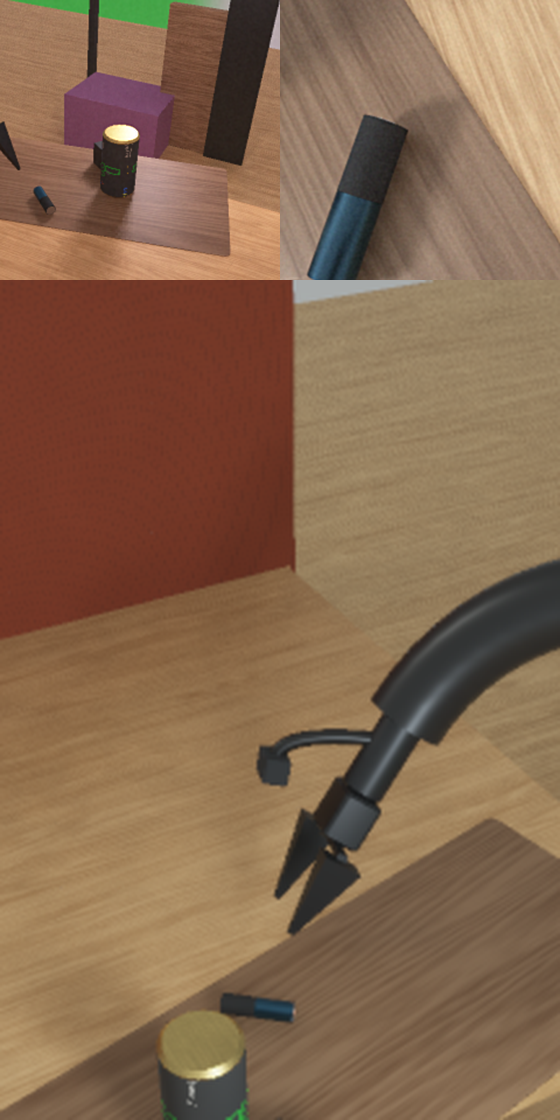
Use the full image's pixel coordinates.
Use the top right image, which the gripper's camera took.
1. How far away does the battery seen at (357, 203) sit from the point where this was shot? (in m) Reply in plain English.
The distance between the lens and the battery seen at (357, 203) is 0.187 meters.
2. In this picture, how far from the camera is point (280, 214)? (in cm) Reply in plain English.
In camera coordinates, point (280, 214) has a depth of 22.5 centimeters.
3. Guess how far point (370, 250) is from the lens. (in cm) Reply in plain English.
The depth of point (370, 250) is 19.9 centimeters.
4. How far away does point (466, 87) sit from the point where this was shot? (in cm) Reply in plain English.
Point (466, 87) has a depth from the camera of 19.8 centimeters.
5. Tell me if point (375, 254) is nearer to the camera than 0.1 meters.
no
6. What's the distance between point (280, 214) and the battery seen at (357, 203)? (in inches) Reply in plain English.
The distance of point (280, 214) from the battery seen at (357, 203) is about 2.1 inches.
